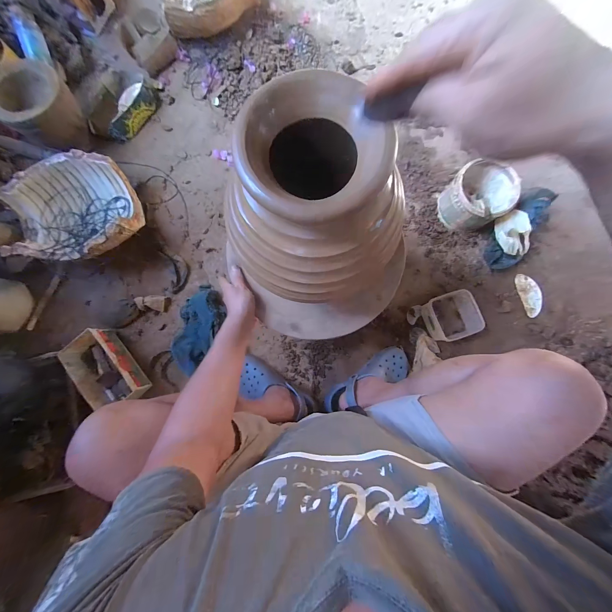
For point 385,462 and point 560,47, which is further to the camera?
point 385,462

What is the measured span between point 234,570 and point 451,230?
3.155 ft

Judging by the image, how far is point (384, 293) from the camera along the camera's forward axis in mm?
583

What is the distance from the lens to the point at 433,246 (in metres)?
0.87

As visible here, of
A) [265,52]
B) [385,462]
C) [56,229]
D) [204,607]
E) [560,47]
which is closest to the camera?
[560,47]

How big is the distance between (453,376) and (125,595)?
18.34 inches

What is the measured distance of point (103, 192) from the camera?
0.85 meters

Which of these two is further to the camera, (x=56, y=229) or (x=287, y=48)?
(x=287, y=48)

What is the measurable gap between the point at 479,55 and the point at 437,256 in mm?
810

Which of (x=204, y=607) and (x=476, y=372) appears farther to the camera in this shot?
(x=476, y=372)

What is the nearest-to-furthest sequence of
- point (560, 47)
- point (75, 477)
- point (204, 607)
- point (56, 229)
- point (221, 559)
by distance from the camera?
point (560, 47) → point (204, 607) → point (221, 559) → point (75, 477) → point (56, 229)

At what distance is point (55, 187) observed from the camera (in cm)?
80.4

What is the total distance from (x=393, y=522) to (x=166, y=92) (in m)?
1.37

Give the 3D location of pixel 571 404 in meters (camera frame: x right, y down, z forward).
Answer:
(0.358, 0.132, 0.349)

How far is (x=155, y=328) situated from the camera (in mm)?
835

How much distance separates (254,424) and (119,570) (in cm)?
33.6

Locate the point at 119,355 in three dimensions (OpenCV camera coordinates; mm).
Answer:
(-550, 146, 761)

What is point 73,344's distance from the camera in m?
0.75

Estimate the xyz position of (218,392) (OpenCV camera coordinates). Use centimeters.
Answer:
(-15.1, 14.9, 44.3)

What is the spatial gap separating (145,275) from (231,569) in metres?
0.94

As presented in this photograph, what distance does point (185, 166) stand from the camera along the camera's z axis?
0.91 m

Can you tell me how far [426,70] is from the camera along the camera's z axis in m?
0.16

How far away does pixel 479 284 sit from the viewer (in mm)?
847
